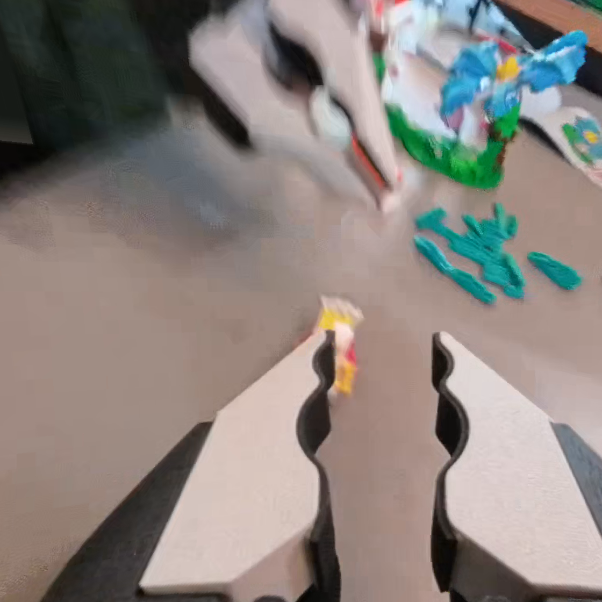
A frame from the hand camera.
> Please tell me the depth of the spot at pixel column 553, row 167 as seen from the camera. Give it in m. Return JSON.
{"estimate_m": 0.435}
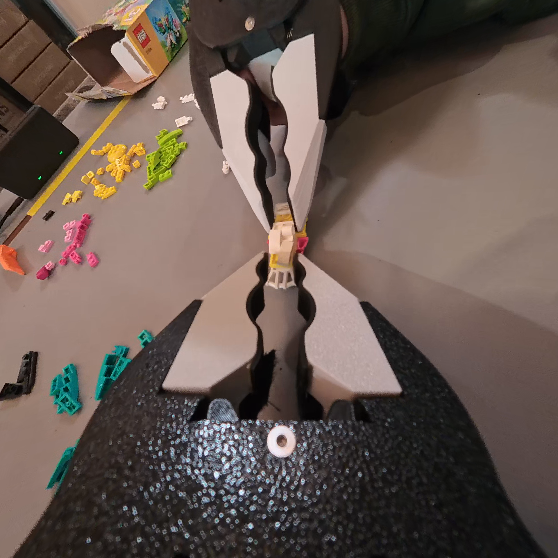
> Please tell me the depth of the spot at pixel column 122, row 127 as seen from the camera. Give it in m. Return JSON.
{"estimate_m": 0.356}
